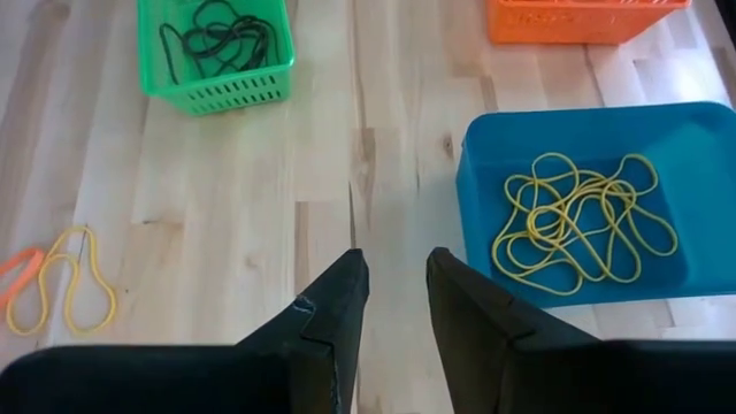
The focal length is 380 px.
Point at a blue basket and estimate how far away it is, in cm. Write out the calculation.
Position in the image: (681, 133)
Opposite edges: (594, 109), (604, 301)
Apparent size = √((604 − 594)² + (301 − 109)²) = 192 px
True size ≈ 13.7 cm
Depth = focal length × true size / apparent size = 380 × 13.7 / 192 = 27.1 cm
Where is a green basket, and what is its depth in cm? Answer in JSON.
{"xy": [200, 97], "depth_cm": 28.7}
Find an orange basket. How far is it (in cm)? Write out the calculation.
Position in the image: (524, 21)
Opposite edges: (489, 21), (657, 21)
Apparent size = 657 − 489 = 168 px
True size ≈ 13.6 cm
Depth = focal length × true size / apparent size = 380 × 13.6 / 168 = 30.8 cm
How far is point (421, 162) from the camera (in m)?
0.31
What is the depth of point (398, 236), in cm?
29.1
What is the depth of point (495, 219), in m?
0.29
